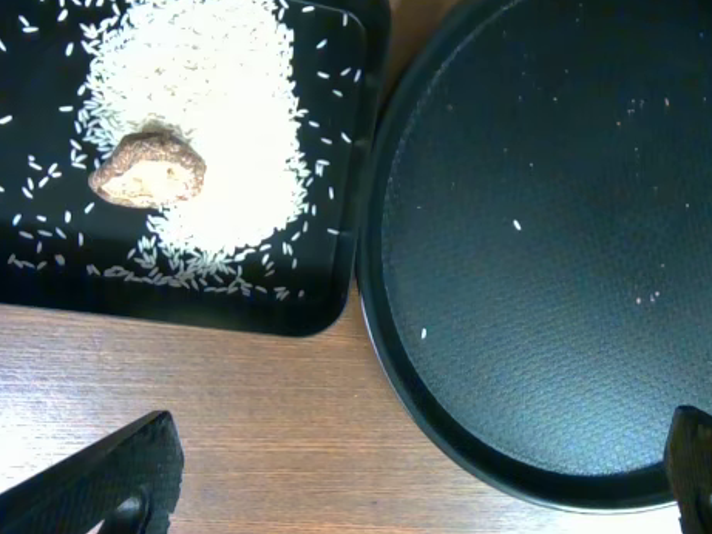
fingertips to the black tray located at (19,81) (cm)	29.1
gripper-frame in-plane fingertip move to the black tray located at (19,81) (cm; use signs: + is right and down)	[-21.0, -4.2]
